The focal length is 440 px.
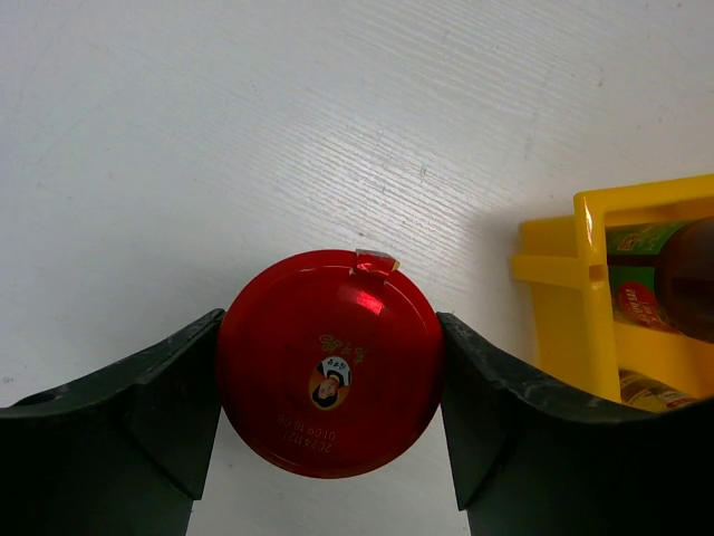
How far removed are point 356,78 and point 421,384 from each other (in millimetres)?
193

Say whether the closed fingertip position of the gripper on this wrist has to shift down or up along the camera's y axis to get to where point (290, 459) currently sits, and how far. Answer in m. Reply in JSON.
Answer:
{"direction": "down", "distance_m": 0.034}

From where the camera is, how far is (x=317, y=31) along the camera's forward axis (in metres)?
0.25

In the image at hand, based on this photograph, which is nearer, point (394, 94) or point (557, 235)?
point (557, 235)

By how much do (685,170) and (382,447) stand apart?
0.27 m

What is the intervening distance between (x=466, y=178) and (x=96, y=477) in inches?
9.19

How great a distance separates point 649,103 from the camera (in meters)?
0.26

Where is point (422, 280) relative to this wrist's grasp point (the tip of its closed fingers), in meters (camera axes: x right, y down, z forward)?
(0.049, -0.012, 0.108)

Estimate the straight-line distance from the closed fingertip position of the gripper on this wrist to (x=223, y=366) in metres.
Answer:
0.04

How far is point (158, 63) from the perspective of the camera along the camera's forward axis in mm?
244

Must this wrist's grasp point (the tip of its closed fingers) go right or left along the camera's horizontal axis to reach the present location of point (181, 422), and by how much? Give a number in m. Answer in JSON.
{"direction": "left", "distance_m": 0.035}

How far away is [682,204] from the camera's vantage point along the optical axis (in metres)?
0.19

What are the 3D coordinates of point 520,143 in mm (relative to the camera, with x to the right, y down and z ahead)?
(101, -76, 257)

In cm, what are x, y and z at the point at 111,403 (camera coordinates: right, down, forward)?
(-4.1, 2.3, 7.5)

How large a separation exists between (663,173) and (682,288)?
5.23 inches

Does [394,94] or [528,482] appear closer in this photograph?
[528,482]

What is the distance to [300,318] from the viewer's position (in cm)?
11.7

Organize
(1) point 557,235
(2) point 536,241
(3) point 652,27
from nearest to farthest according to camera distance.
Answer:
(1) point 557,235 < (2) point 536,241 < (3) point 652,27

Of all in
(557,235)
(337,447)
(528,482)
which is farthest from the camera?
(557,235)

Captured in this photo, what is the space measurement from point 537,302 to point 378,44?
17.4 centimetres

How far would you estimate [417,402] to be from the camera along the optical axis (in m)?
0.12

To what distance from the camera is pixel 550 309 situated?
23.4 centimetres

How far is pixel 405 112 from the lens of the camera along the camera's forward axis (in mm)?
253

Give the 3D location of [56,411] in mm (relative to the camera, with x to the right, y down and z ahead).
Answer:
(-44, 21, 65)

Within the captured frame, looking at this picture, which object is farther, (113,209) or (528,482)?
(113,209)

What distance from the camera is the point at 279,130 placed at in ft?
0.82

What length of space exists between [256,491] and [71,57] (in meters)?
0.27
